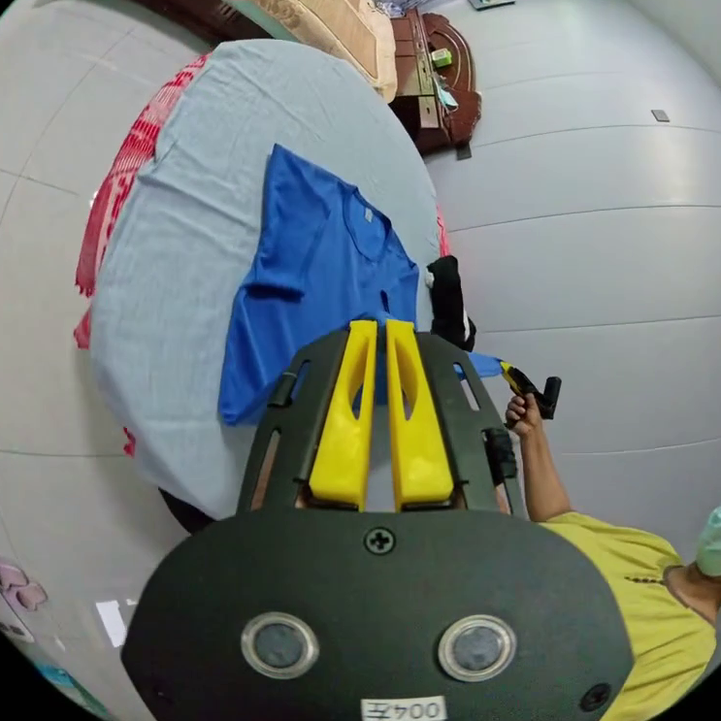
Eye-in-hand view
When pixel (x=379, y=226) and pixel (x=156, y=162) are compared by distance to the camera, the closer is pixel (x=156, y=162).
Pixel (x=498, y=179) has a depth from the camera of 45.8 inches.
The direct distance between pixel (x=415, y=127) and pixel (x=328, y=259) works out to 57.3 inches.
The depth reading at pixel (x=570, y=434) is 39.1 inches.
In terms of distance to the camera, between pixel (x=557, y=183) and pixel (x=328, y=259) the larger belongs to pixel (x=557, y=183).
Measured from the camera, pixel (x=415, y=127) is 48.7 inches away.
